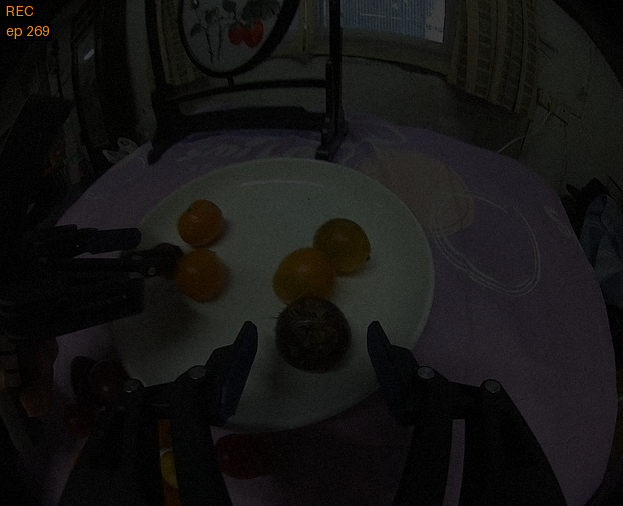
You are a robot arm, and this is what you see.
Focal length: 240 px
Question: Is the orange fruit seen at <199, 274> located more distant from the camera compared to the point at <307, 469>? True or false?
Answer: True.

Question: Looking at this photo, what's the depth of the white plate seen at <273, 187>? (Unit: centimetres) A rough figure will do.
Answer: The white plate seen at <273, 187> is at a depth of 25 centimeters.

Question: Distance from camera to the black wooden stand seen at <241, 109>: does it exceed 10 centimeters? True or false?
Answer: True.

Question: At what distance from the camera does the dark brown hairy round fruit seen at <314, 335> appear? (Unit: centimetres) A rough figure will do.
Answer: The distance between the lens and the dark brown hairy round fruit seen at <314, 335> is 13 centimeters.

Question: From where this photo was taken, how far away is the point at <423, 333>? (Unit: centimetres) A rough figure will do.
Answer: The depth of the point at <423, 333> is 15 centimeters.

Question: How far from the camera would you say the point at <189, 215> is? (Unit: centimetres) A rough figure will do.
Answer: By my estimate, the point at <189, 215> is 18 centimeters from the camera.

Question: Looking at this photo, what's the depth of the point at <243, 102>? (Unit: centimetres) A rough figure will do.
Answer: From where the picture was taken, the point at <243, 102> is about 88 centimeters away.

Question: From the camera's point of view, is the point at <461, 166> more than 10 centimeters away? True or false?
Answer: True.

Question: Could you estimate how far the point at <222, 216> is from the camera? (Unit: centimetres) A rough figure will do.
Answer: From the lens, the point at <222, 216> is about 20 centimeters away.

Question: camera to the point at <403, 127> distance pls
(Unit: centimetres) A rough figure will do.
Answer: In this image, the depth of the point at <403, 127> is roughly 36 centimeters.

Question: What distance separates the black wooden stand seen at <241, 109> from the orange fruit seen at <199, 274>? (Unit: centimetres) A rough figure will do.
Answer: From the black wooden stand seen at <241, 109> to the orange fruit seen at <199, 274> it is 32 centimeters.

